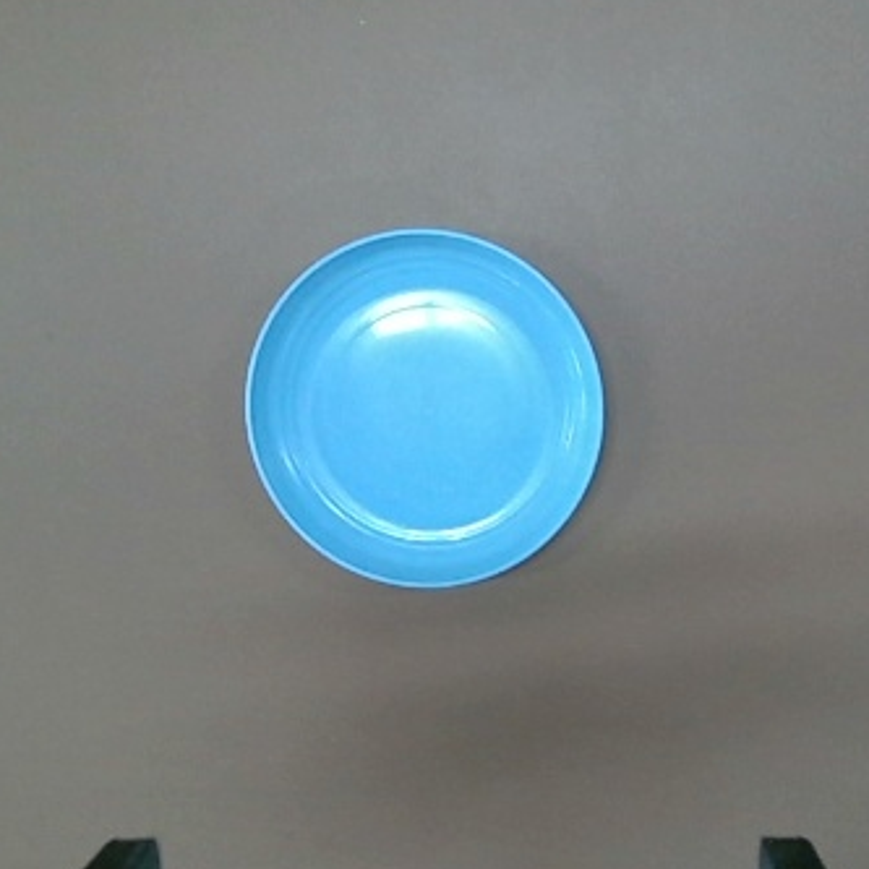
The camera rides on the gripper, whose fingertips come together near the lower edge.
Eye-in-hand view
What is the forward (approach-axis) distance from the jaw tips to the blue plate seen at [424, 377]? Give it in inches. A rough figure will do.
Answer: About 16 inches
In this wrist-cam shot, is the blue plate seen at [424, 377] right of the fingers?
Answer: No
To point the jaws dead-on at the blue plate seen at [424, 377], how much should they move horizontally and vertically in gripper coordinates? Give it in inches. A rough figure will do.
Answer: Left: 2 inches; up: 3 inches
